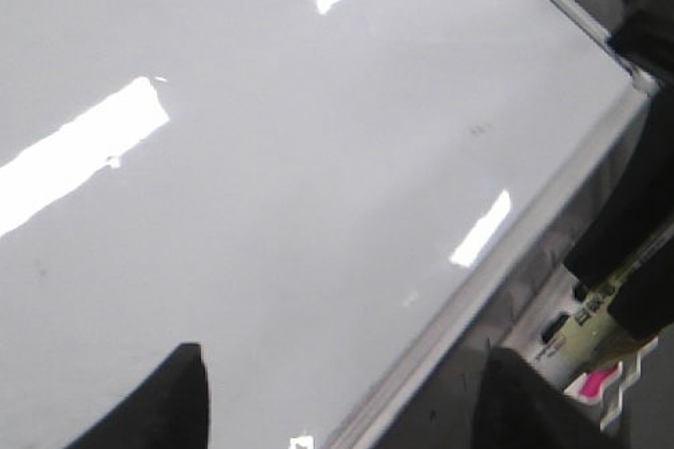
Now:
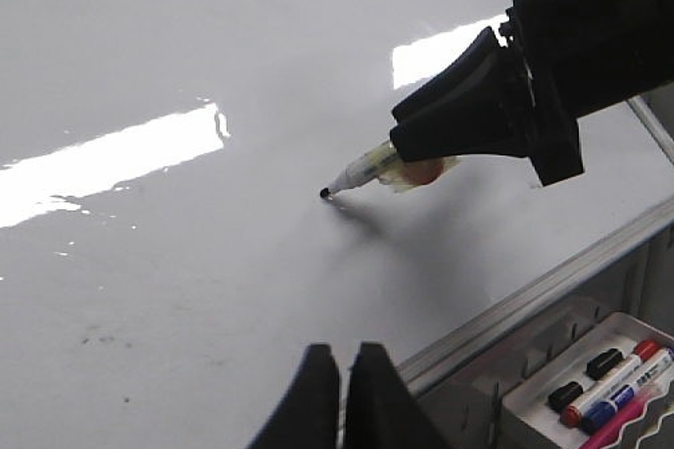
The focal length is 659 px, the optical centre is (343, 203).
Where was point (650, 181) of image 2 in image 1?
[597, 90]
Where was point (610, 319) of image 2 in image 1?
hidden
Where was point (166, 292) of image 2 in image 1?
[104, 380]
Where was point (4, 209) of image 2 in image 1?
out of view
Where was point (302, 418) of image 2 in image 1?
on the gripper
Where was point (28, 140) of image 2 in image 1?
out of view
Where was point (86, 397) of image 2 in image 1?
out of view
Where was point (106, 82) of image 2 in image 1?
out of view
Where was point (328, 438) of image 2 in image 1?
on the gripper
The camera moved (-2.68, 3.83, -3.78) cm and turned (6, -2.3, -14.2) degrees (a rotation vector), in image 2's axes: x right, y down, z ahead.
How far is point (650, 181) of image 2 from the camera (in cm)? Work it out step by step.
In image 1: (597, 90)
Lens distortion: small
With the camera's turn undone = (597, 90) rotated by (-6, 2.3, 14.2) degrees = (637, 227)
Shift in y = 227 - 181 = 46 px
Pixels from centre = 227 - 203 = 24 px
Depth = (focal length * move down - pixels from centre * move ahead) / shift = (659 * 3.83 - 24 * (-3.78)) / 46 = (2523.97 - (-90.72)) / 46 = 2614.69 / 46 = 56.8 cm
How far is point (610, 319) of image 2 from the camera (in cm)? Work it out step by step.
In image 1: hidden, so can't triangulate
Depth ≈ 66.7 cm
